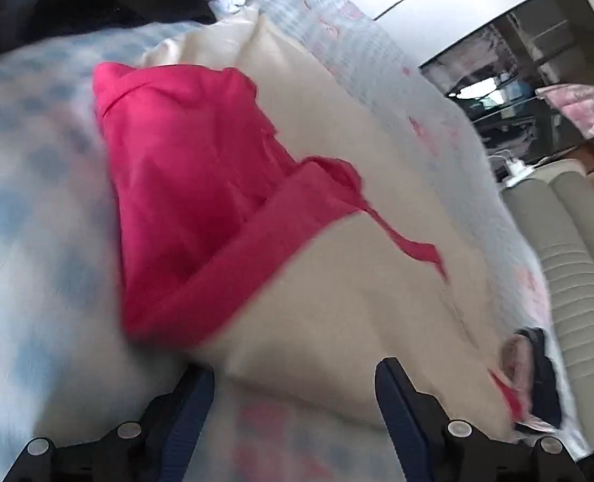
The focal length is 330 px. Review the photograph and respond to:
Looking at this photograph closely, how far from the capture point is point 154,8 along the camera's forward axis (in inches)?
8.05

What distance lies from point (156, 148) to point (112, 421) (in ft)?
0.348

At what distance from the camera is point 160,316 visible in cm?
10.2

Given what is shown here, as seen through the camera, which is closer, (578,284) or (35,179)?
(35,179)

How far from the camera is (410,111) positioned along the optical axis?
2.436 ft

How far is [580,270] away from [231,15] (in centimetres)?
129.6

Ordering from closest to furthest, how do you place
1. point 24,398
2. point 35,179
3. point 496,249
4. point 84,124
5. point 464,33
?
point 24,398, point 35,179, point 84,124, point 496,249, point 464,33

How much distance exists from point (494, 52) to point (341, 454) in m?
2.439

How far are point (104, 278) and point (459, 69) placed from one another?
7.813ft

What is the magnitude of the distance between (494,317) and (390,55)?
75.9 centimetres

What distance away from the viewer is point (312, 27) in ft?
1.779

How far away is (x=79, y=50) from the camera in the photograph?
5.73 inches

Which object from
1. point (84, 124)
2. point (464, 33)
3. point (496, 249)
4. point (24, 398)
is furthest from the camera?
point (464, 33)

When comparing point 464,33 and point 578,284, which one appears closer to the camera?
point 578,284

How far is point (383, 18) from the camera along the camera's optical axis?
5.530 feet

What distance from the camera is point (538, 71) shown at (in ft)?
5.345

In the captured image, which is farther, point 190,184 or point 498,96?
point 498,96

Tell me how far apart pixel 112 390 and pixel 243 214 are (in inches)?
3.68

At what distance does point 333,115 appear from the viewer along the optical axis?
14.33 inches

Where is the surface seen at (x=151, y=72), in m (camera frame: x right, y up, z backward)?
(-0.072, 0.087, -0.143)

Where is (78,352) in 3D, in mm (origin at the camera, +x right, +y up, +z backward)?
(-71, -34, -87)

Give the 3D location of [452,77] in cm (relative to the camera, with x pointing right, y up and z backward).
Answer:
(102.6, 111.9, -188.4)

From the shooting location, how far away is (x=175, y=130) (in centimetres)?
13.7
